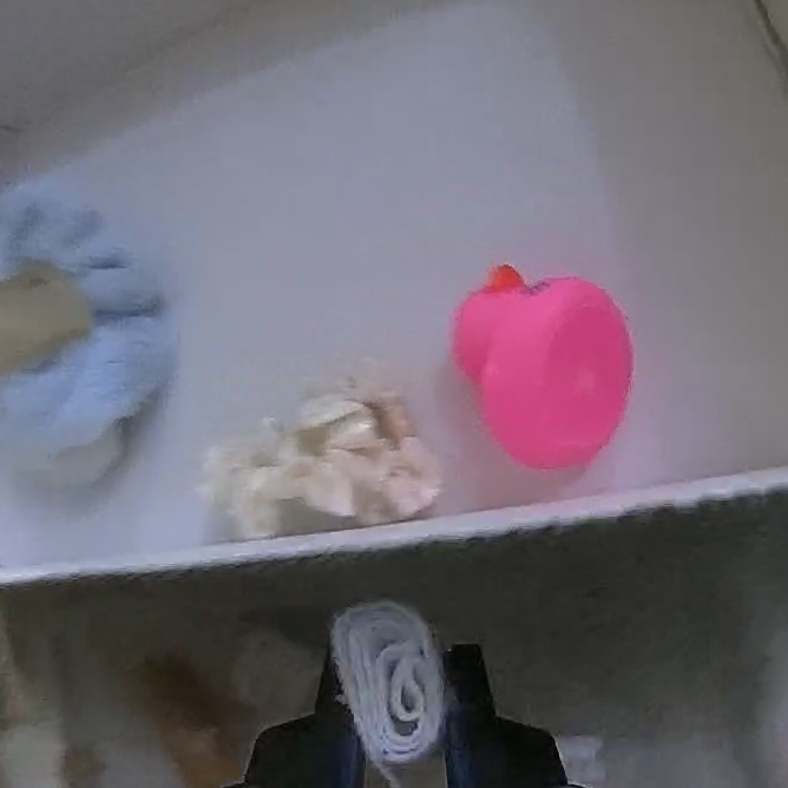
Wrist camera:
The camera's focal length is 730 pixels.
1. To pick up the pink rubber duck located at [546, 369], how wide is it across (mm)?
It's about 46 millimeters across.
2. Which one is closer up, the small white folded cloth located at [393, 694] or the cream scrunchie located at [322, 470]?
The small white folded cloth is closest.
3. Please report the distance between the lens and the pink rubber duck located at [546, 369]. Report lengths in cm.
Around 16.3 centimeters.
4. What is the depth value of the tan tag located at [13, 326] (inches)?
Close to 7.6 inches.
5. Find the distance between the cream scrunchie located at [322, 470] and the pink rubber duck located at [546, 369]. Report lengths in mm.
It's about 62 millimeters.
